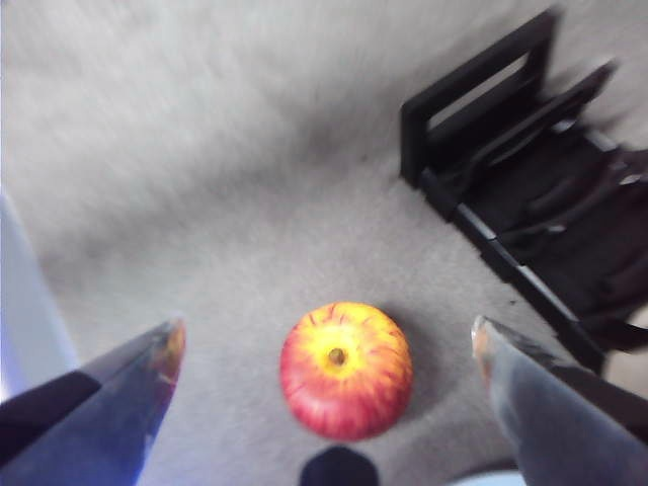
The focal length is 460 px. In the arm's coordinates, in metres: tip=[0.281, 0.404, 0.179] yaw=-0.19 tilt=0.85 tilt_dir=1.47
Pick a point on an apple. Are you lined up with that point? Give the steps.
Apple: pixel (344, 368)
Spot straight below the gripper: (348, 384)
Gap right in the picture ≈ -0.002 m
Gap up in the picture ≈ 0.009 m
Picture right, in the arm's axes = (cos(yaw), sin(yaw)) = (cos(-0.19), sin(-0.19)) = (0.982, -0.189)
Picture up, in the arm's axes = (-sin(yaw), cos(yaw)) = (0.189, 0.982)
Move = gap right · picture right + gap up · picture up = -0.002 · (0.982, -0.189) + 0.009 · (0.189, 0.982) = (0.000, 0.009) m
New position = tip + move = (0.281, 0.404) + (0.000, 0.009) = (0.281, 0.413) m
Distance to move = √(0.000² + 0.009²) = 0.009 m
Lined up (within 0.02 m)? 0.009 < 0.02, so yes
